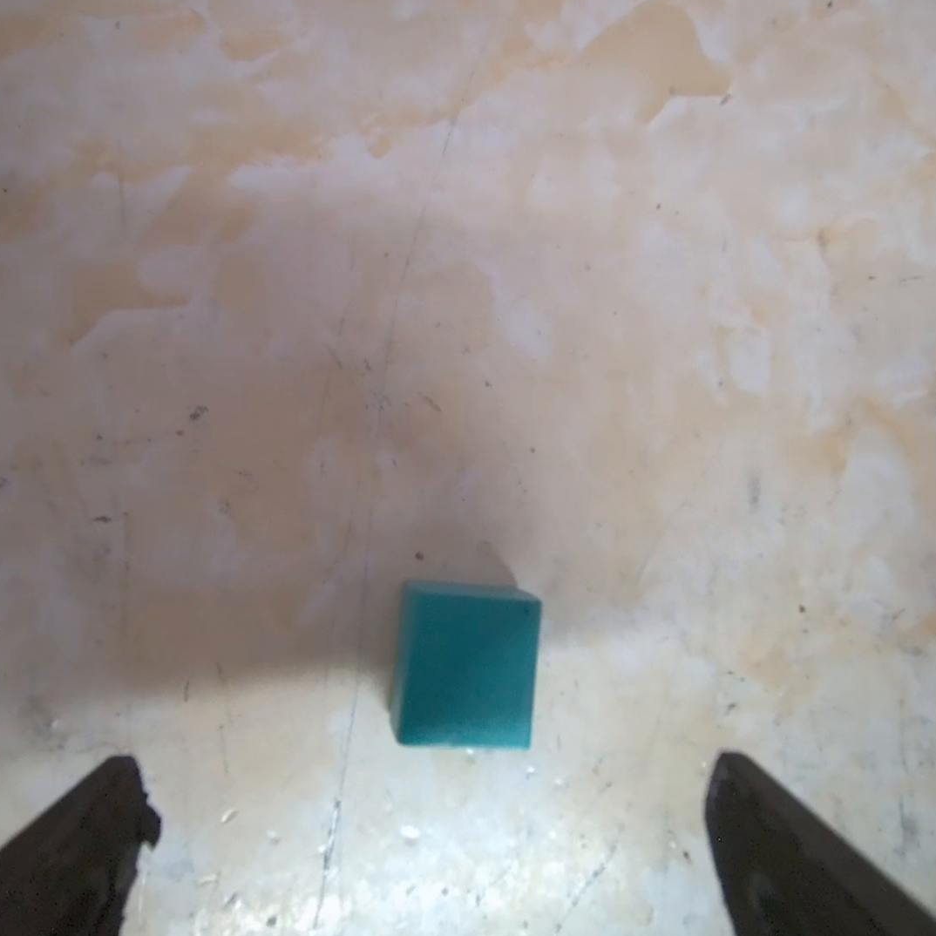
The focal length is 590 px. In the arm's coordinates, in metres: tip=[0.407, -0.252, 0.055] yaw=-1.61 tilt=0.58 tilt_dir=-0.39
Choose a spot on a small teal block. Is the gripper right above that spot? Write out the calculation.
Small teal block: at (461, 697)
Spot straight below the gripper: (390, 724)
Error right in the picture ≈ 0.015 m
Error up in the picture ≈ 0.004 m
Picture right, in the arm's axes = (cos(yaw), sin(yaw)) = (cos(-1.61), sin(-1.61)) = (-0.039, -0.999)
Picture up, in the arm's axes = (-sin(yaw), cos(yaw)) = (0.999, -0.039)
Move = error right · picture right + error up · picture up = 0.015 · (-0.039, -0.999) + 0.004 · (0.999, -0.039) = (0.003, -0.015) m
Goal = tip + move = (0.407, -0.252) + (0.003, -0.015) = (0.410, -0.267) m
Distance to move = √(0.003² + (-0.015)²) = 0.015 m
Lined up (within 0.02 m)? 0.015 < 0.02, so yes
